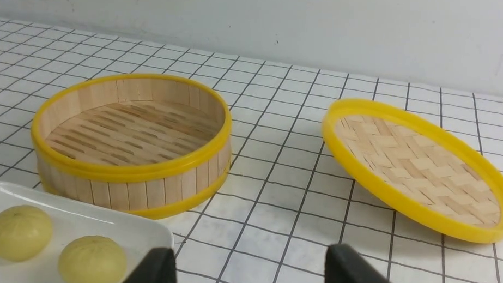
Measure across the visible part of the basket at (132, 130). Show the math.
Real size ≈ 20.4 cm
Opposite edges: (34, 146), (230, 146)
Size in the image = 230 - 34 = 196 px
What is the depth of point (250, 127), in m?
0.674
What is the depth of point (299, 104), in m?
0.731
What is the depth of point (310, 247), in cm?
48.0
